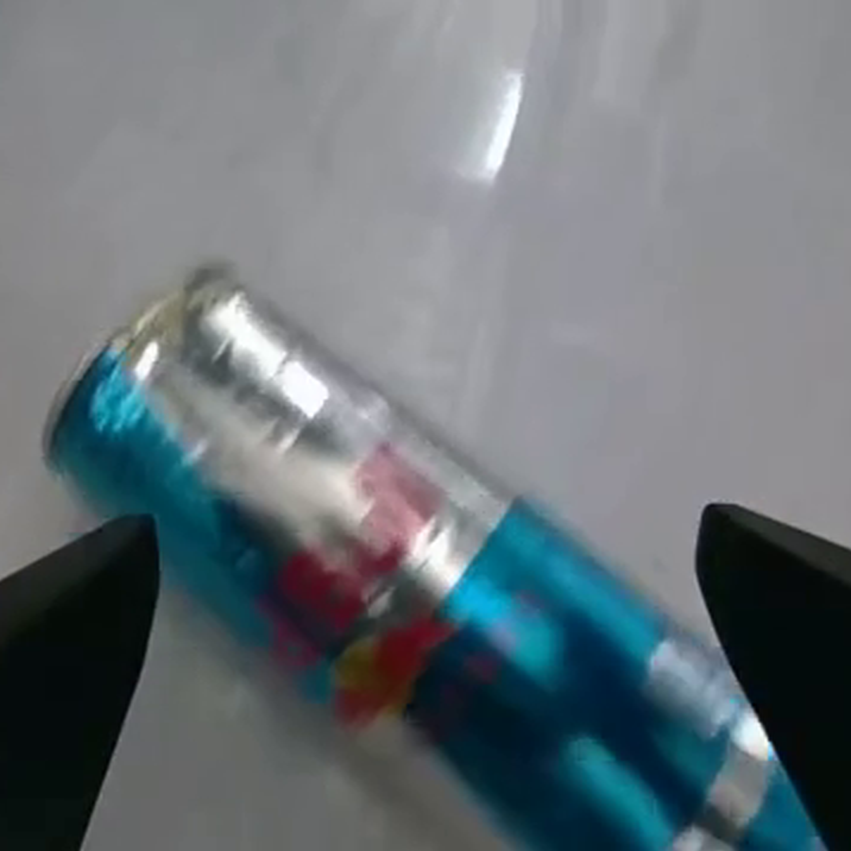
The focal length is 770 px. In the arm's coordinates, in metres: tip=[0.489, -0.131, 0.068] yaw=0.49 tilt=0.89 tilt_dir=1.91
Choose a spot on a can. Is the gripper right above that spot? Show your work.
Can: at (398, 593)
Spot straight below the gripper: (397, 587)
Gap right in the image ≈ 0.001 m
Gap up in the image ≈ 0.000 m
Image right, in the arm's axes = (cos(yaw), sin(yaw)) = (cos(0.49), sin(0.49)) = (0.882, 0.471)
Image up, in the arm's axes = (-sin(yaw), cos(yaw)) = (-0.471, 0.882)
Move = gap right × image right + gap up × image up = 0.001 × (0.882, 0.471) + 0.000 × (-0.471, 0.882) = (0.001, 0.000) m
Goal = tip + move = (0.489, -0.131) + (0.001, 0.000) = (0.490, -0.131) m
Length of the move = √(0.001² + 0.000²) = 0.001 m
Lined up (within 0.02 m)? 0.001 < 0.02, so yes
